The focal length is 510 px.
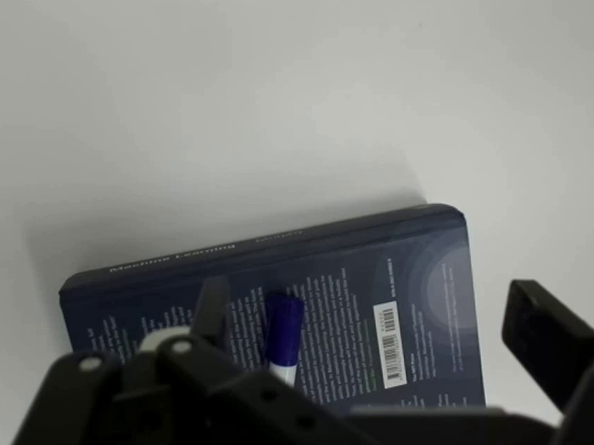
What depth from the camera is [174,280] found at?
0.924ft

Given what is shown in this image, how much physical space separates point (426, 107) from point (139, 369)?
279 mm

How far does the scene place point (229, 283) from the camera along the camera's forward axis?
0.287 m

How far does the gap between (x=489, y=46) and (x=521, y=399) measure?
25.3cm

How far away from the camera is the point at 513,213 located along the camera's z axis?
36.3 centimetres

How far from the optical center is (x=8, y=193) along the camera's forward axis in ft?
0.985

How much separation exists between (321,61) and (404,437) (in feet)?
0.892

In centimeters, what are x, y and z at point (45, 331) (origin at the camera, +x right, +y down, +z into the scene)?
(-15.7, 6.8, 31.1)

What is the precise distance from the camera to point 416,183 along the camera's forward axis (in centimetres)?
34.6

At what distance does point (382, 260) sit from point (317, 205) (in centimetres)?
6.0

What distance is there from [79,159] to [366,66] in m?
0.186

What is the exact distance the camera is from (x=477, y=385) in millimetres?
327

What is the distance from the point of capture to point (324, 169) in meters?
0.334

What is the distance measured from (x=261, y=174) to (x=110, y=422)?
0.771ft

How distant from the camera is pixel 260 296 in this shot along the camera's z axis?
29.1 cm

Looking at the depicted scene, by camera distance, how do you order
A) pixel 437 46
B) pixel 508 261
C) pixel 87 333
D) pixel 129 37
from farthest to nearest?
1. pixel 508 261
2. pixel 437 46
3. pixel 129 37
4. pixel 87 333

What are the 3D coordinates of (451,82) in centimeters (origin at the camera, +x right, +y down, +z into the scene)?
(10.0, -9.1, 34.1)

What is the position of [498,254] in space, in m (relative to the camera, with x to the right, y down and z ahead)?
(0.140, 0.023, 0.365)

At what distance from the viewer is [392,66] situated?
33.3cm

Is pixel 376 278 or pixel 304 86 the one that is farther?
pixel 304 86

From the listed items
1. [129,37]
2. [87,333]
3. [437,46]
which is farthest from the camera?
[437,46]

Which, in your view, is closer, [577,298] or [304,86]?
[304,86]

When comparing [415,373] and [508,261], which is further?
[508,261]
